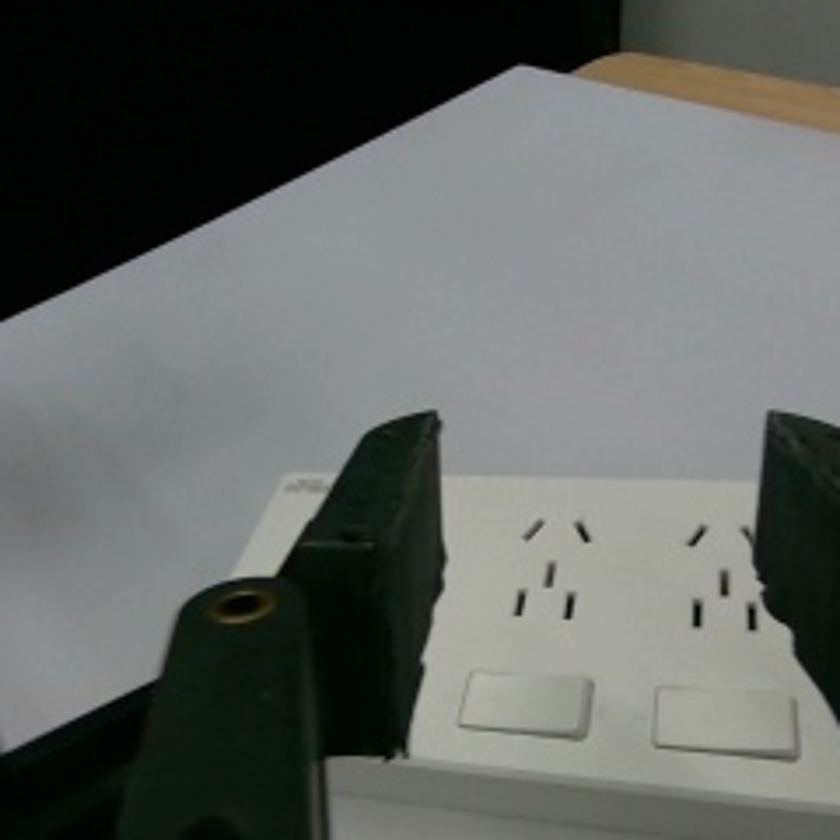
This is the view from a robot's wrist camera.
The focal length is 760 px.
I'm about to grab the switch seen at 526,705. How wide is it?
1.2cm
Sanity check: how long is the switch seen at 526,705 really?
2.9cm
